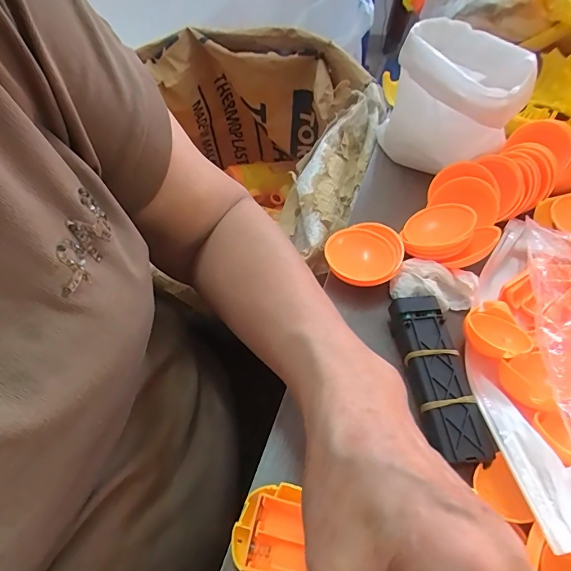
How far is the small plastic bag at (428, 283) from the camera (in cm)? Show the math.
Edge pixels: (389, 282), (472, 302)
Real size ≈ 6.5 cm
Apparent size = √((472 - 389)² + (302 - 282)²) = 85 px
Focal length ≈ 400 px
Distance = focal length · real size / apparent size = 400 · 6.5 / 85 = 30.6 cm
